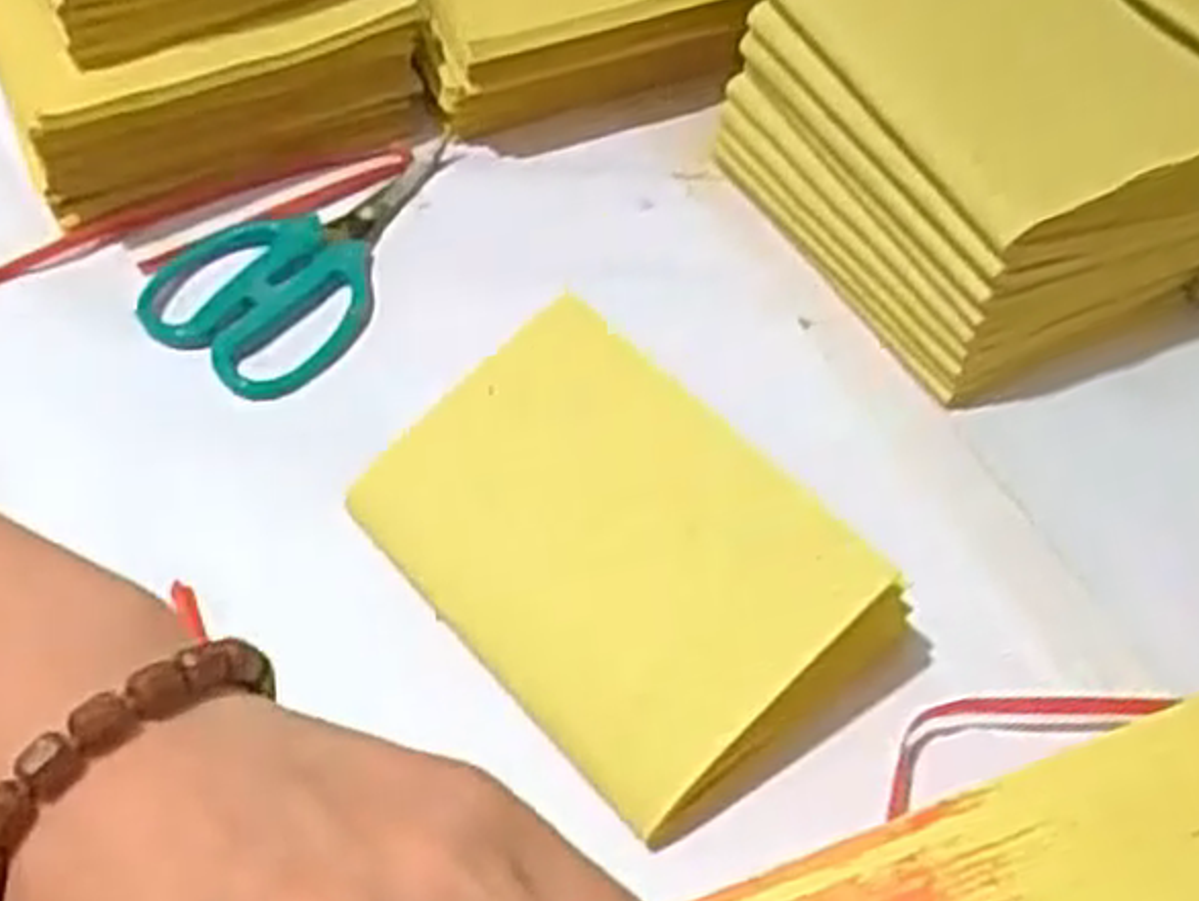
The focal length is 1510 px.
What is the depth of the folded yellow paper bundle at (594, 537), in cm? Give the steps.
Endpoints: (461, 379), (789, 743)
Physical size ≈ 15.9 cm
Size in the image = sqrt((789 - 461)^2 + (743 - 379)^2) = 490 px
Depth = focal length * physical size / size in the image = 1510 * 15.9 / 490 = 49.0 cm
